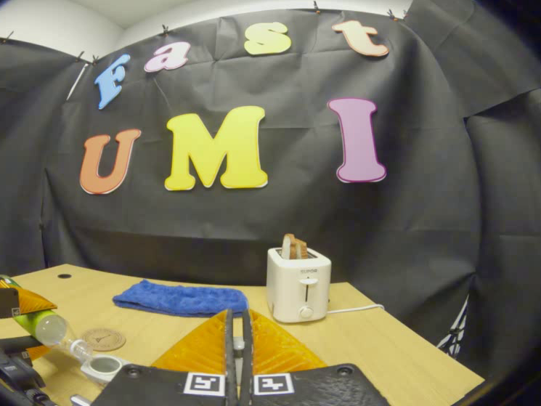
Query: The folded blue towel at 180,299 vs pixel 119,86: is the first one farther from the camera? Reply YES or NO.
Result: NO
Query: So how far away from us is the white toaster at 298,284 in this picture? In m, please. Reply in plain English.
Result: The distance from the camera to the white toaster at 298,284 is 0.442 m.
Query: I'd like the distance from the camera to pixel 80,311. In m, please. Reply in plain English.
Result: Looking through the camera, pixel 80,311 is about 0.362 m away.
Query: Which lies at the greater depth: pixel 149,346 or pixel 167,92? Reply in plain English.
Result: As for pixel 149,346 and pixel 167,92, the farther away is pixel 167,92.
Query: How far into the scene is pixel 204,79, counting from the camera? In m, please. Reply in plain English.
Result: Looking through the camera, pixel 204,79 is about 0.763 m away.
Query: What's the camera's distance to pixel 145,116? In m, please. Reply in plain English.
Result: The distance between the lens and pixel 145,116 is 0.771 m.
